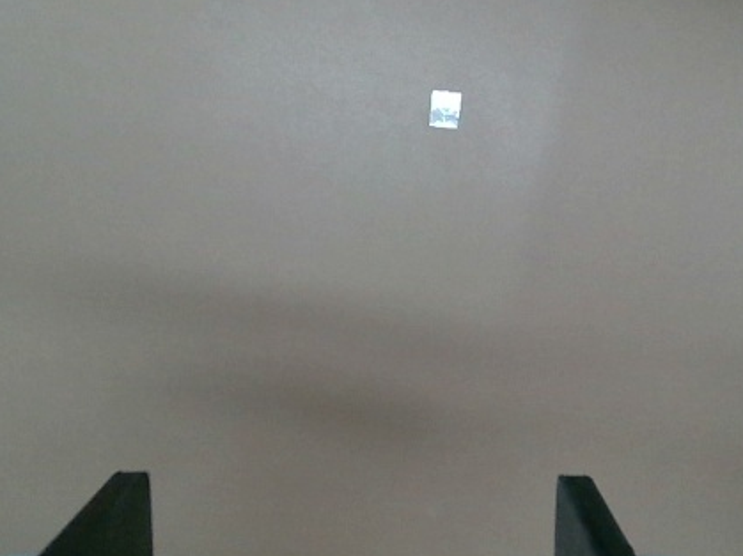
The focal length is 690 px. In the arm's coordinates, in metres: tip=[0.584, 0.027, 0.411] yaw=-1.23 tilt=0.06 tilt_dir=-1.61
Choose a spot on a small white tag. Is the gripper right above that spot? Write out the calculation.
Small white tag: at (442, 101)
Going straight down, the gripper lands at: (361, 250)
Offset right in the picture ≈ 0.069 m
Offset up in the picture ≈ 0.122 m
Picture right, in the arm's axes = (cos(yaw), sin(yaw)) = (cos(-1.23), sin(-1.23)) = (0.334, -0.942)
Picture up, in the arm's axes = (-sin(yaw), cos(yaw)) = (0.942, 0.334)
Move = offset right × picture right + offset up × picture up = 0.069 × (0.334, -0.942) + 0.122 × (0.942, 0.334) = (0.138, -0.024) m
New position = tip + move = (0.584, 0.027) + (0.138, -0.024) = (0.722, 0.003) m
Distance to move = √(0.138² + (-0.024)²) = 0.140 m
Lined up (within 0.02 m)? 0.140 ≥ 0.02, so no
